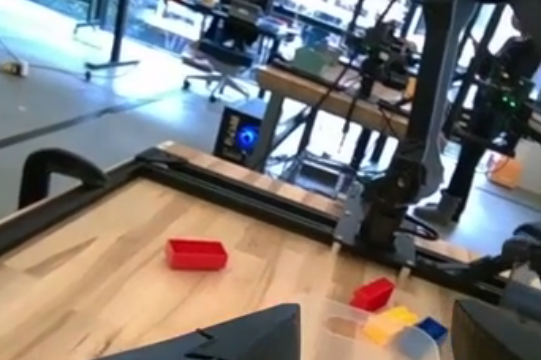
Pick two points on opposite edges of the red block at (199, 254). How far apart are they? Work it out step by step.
Actual size ≈ 6.7 cm
Opposite edges: (166, 254), (226, 254)
Size in pixels = 226 − 166 = 60 px
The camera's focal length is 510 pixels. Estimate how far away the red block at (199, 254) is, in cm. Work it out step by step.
Distance from the camera = focal length × actual size ÷ size in pixels = 510 × 6.7 ÷ 60 = 57.0 cm
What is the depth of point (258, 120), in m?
2.672
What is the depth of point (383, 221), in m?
0.754
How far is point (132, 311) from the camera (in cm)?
49.4
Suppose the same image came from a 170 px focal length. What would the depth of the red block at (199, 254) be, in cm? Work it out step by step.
Distance from the camera = focal length × actual size ÷ size in pixels = 170 × 6.7 ÷ 60 = 19.0 cm
